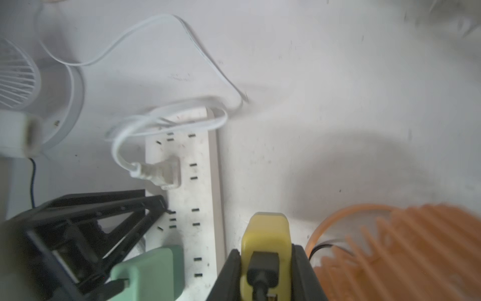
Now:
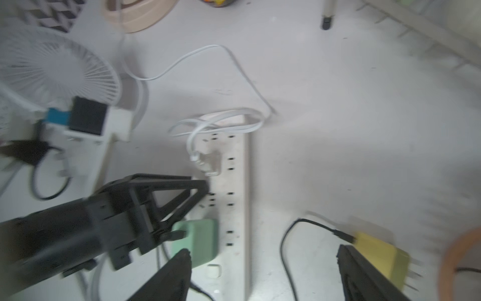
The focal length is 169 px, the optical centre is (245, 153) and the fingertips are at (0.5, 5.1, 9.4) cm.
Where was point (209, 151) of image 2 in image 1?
[163, 158]
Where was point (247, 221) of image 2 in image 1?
[221, 241]
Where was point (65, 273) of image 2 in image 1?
out of view
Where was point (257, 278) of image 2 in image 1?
out of view
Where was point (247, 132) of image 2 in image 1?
[211, 128]
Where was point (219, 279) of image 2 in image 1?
out of view
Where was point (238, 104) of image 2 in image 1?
[202, 92]
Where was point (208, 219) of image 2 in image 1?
[166, 248]
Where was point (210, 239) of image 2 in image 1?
[170, 274]
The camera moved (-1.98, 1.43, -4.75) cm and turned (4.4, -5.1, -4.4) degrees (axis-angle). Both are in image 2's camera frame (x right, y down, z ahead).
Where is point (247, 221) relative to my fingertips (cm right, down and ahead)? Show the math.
Same point in image 1: (221, 241)
Lens distortion: small
Without the rotation = (221, 241) rotated by (-4.4, 5.1, 4.4) degrees = (228, 256)
Parallax in y = 256 − 221 = 35 px
Pixels from centre = 256 − 153 = 103 px
Depth = (focal length × move down − pixels from centre × move ahead) / parallax = (169 × 1.43 − 103 × (-4.75)) / 35 = (241.67 − (-489.25)) / 35 = 730.92 / 35 = 20.9 cm
Right of the camera ≈ 0.3 cm
Down from the camera ≈ 7.8 cm
From the fingertips = (right, down, depth) − fingertips = (0.3, 7.8, 20.9) − (0.5, 5.1, 9.4) = (-0.2, 2.7, 11.5) cm
Between the fingers? no
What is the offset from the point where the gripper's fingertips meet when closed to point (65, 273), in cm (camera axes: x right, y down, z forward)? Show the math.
Same point in image 1: out of view, so can't triangulate
Depth ≈ 15.6 cm
Right of the camera ≈ -16.8 cm
Down from the camera ≈ 10.3 cm
From the fingertips = (right, down, depth) − fingertips = (-16.8, 10.3, 15.6) − (0.5, 5.1, 9.4) = (-17.3, 5.2, 6.2) cm
Between the fingers? no
